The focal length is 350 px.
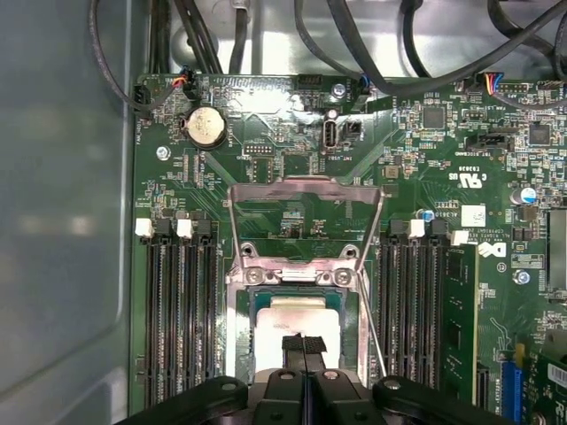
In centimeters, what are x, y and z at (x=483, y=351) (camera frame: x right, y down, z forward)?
(11.0, 7.4, 19.0)

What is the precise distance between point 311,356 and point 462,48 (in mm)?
194

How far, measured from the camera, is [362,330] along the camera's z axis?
18.8 centimetres

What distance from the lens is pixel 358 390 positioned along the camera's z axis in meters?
0.107

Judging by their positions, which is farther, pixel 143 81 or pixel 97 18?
pixel 143 81

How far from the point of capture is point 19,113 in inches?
4.40

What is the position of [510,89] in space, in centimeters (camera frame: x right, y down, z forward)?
(12.5, -7.0, 19.1)

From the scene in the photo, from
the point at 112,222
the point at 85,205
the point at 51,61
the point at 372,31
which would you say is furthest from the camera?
the point at 372,31

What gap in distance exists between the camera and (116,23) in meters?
0.174

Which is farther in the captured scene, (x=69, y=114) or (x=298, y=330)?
(x=298, y=330)

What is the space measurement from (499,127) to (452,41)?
60 millimetres

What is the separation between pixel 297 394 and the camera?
0.329ft

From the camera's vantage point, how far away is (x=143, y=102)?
0.599 feet

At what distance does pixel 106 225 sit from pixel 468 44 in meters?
0.225

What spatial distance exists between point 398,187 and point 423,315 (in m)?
0.070

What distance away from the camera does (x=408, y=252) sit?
18.7 cm

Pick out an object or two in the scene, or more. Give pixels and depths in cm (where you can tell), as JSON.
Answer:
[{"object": "load plate", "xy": [306, 190]}, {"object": "memory stick", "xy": [459, 319], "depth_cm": 16.8}, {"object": "cpu", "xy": [296, 309], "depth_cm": 18.3}, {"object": "case wall", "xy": [61, 222], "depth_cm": 13.5}]

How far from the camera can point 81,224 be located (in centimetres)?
14.8
